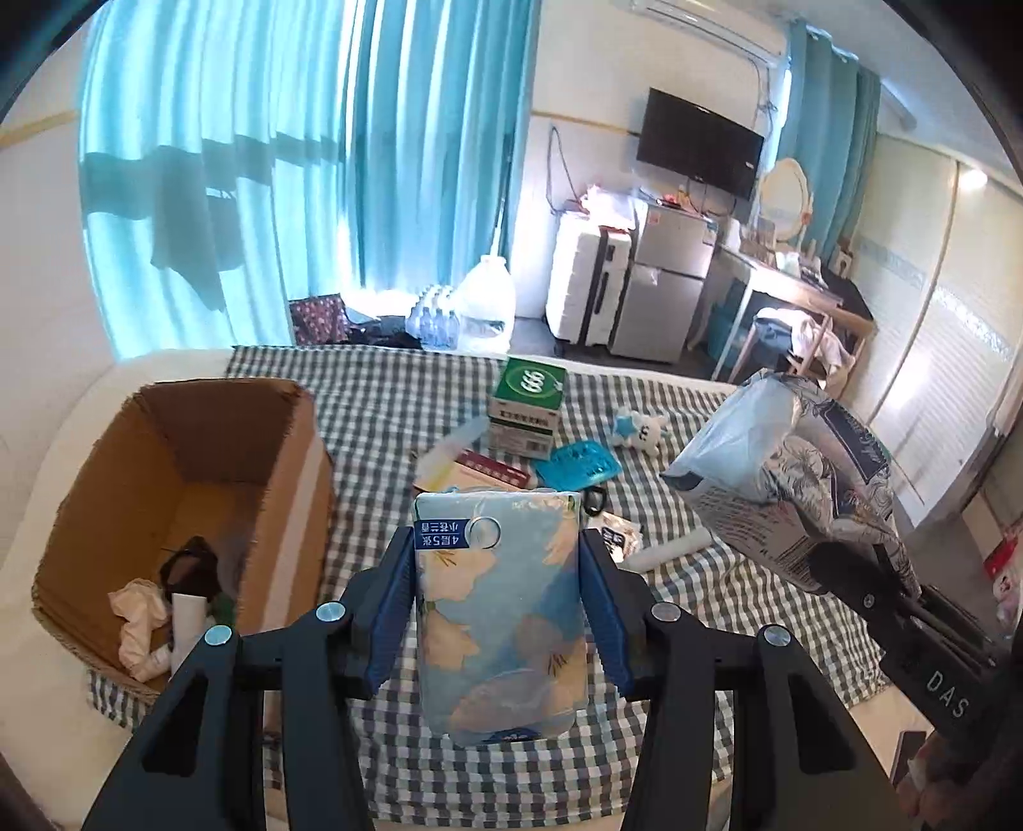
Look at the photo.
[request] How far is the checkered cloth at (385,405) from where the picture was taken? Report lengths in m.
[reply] Approximately 0.507 m.
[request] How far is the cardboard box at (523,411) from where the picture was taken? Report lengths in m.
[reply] Approximately 0.428 m.
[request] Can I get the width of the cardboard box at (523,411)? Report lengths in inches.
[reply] About 3.1 in, judging by the image.
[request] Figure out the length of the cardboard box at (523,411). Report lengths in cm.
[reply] 11.4 cm, roughly.
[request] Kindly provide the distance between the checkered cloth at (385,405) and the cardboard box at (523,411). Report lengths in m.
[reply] Somewhere around 0.195 m.
